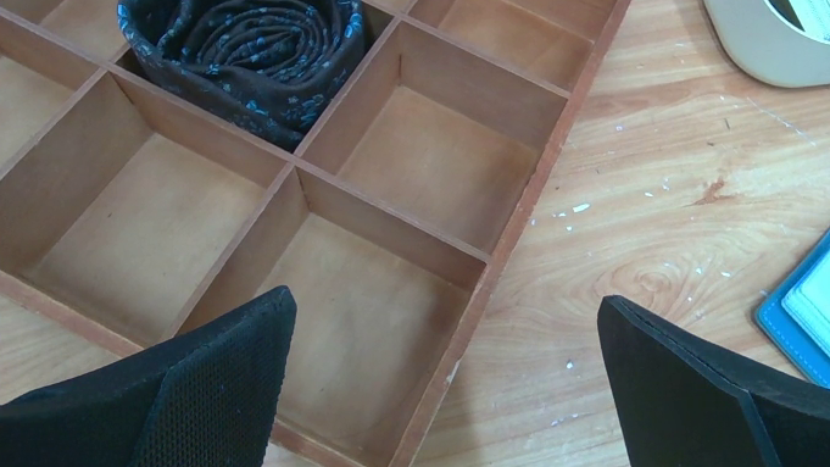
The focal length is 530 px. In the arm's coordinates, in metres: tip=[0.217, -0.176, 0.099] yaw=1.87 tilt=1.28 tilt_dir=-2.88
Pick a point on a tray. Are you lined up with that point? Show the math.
Tray: pixel (115, 207)
Where the gripper would land if lowered vertically: (426, 358)
Offset right in the image: about -0.139 m
Offset up in the image: about 0.060 m
Image right, in the arm's axes = (cos(yaw), sin(yaw)) = (cos(1.87), sin(1.87)) = (-0.295, 0.956)
Image up, in the arm's axes = (-sin(yaw), cos(yaw)) = (-0.956, -0.295)
Move = offset right * image right + offset up * image up = -0.139 * (-0.295, 0.956) + 0.060 * (-0.956, -0.295) = (-0.016, -0.151) m
New position = tip + move = (0.217, -0.176) + (-0.016, -0.151) = (0.201, -0.327) m
Length of the move = sqrt((-0.016)^2 + (-0.151)^2) = 0.152 m
Lined up (within 0.02 m)? 0.152 >= 0.02, so no
